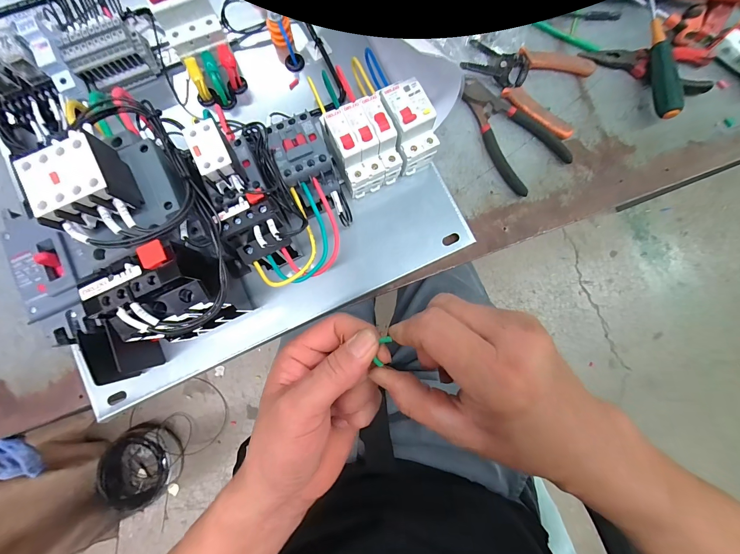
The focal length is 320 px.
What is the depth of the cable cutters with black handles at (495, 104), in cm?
37.8
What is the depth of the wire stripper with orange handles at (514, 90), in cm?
38.4
